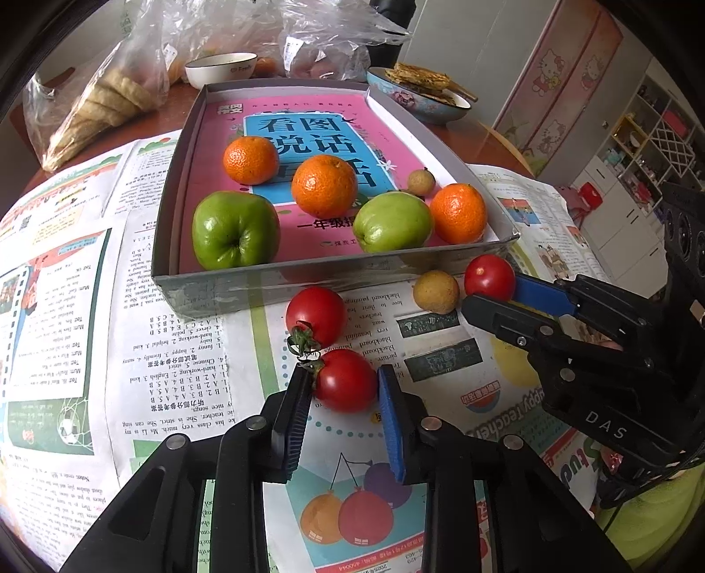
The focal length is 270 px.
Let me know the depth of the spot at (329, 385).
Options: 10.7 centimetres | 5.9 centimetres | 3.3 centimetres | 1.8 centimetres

10.7 centimetres

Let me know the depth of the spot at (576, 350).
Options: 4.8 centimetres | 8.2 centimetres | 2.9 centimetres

8.2 centimetres

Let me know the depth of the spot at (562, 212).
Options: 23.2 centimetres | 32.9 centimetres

32.9 centimetres

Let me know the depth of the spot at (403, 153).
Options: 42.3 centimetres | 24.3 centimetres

24.3 centimetres

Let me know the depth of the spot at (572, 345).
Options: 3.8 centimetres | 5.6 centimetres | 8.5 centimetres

8.5 centimetres

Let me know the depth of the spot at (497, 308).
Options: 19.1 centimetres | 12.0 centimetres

12.0 centimetres

